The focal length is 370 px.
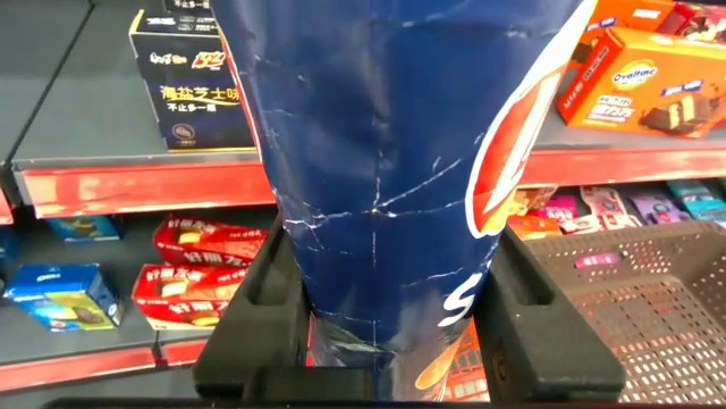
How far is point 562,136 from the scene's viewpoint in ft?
1.344

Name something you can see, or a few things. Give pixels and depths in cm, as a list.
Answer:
- held can (386, 170): 5.4 cm

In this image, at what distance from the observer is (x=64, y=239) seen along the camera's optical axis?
67.0 cm

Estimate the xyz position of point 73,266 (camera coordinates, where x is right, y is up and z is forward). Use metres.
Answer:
(-0.416, -0.087, 0.533)

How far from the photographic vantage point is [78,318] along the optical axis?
56.7cm

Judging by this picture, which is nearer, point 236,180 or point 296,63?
point 296,63

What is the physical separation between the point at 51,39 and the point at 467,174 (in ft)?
1.474

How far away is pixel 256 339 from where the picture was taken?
7.2cm

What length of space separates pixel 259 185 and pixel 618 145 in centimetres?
39.0

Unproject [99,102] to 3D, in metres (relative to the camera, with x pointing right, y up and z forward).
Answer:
(-0.219, 0.086, 0.308)

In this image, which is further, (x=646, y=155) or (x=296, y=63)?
(x=646, y=155)

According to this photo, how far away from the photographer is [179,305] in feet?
1.805

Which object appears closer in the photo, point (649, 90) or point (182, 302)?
point (649, 90)

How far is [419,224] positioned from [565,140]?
41.1cm

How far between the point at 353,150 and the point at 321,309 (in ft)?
0.156

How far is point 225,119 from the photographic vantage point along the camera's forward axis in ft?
0.956

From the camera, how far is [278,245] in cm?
9.9

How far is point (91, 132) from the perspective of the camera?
290 mm
